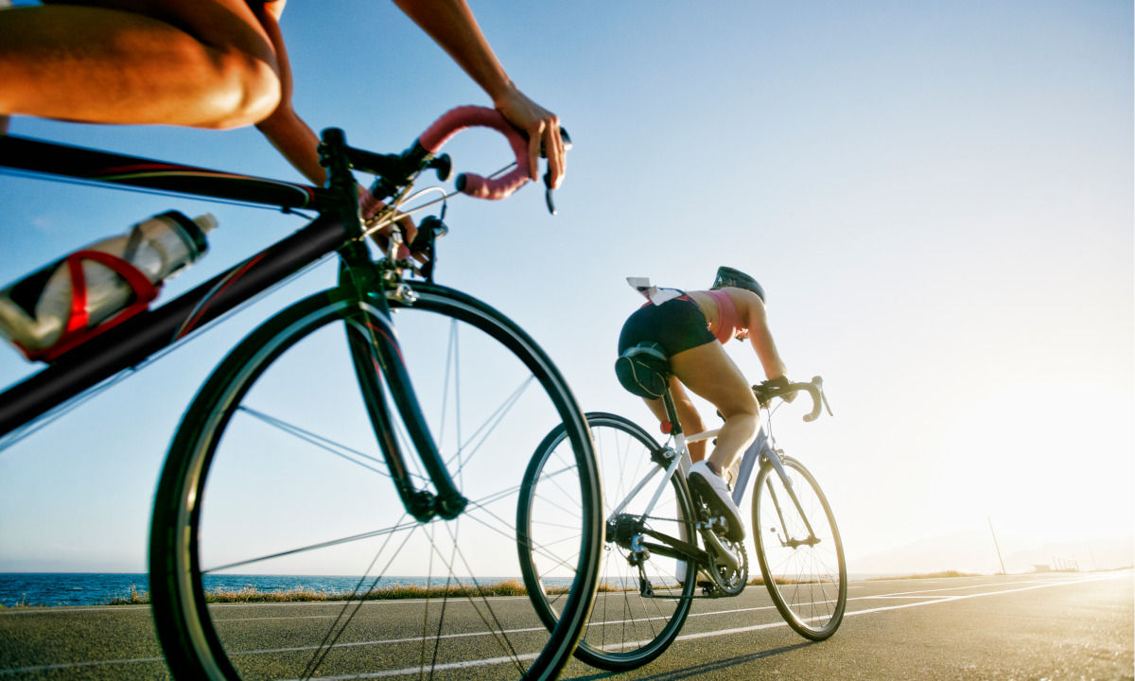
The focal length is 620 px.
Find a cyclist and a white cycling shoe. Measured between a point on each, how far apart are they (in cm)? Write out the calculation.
Cyclist: pixel (707, 369), depth ≈ 179.1 cm
White cycling shoe: pixel (716, 497), depth ≈ 170.6 cm
Difference across the image ≈ 34.9 cm
Depth difference = 179.1 − 170.6 = 8.5 cm
Straight-line distance = √(difference across the image² + depth difference²) = √(34.9² + 8.5²) = 35.9 cm
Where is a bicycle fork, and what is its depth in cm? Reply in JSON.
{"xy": [370, 381], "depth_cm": 90.5}
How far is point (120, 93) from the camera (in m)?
0.705
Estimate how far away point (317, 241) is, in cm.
85.5
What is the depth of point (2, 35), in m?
0.639
